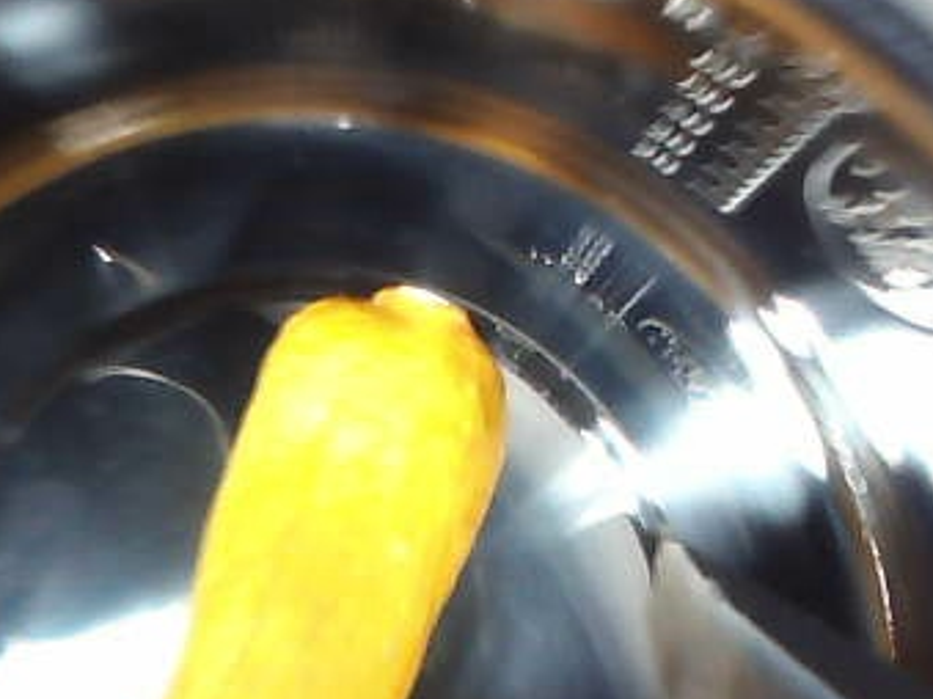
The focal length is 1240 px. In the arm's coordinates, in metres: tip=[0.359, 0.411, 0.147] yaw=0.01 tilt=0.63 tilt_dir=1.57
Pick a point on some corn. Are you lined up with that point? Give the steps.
Corn: at (309, 626)
Spot straight below the gripper: (310, 584)
Error right in the picture ≈ 0.000 m
Error up in the picture ≈ -0.005 m
Picture right, in the arm's axes = (cos(yaw), sin(yaw)) = (cos(0.01), sin(0.01)) = (1.000, 0.010)
Picture up, in the arm's axes = (-sin(yaw), cos(yaw)) = (-0.010, 1.000)
Move = error right * picture right + error up * picture up = 0.000 * (1.000, 0.010) + (-0.005) * (-0.010, 1.000) = (0.000, -0.005) m
Goal = tip + move = (0.359, 0.411) + (0.000, -0.005) = (0.359, 0.406) m
Distance to move = sqrt(0.000^2 + (-0.005)^2) = 0.005 m
Lined up (within 0.02 m)? 0.005 < 0.02, so yes
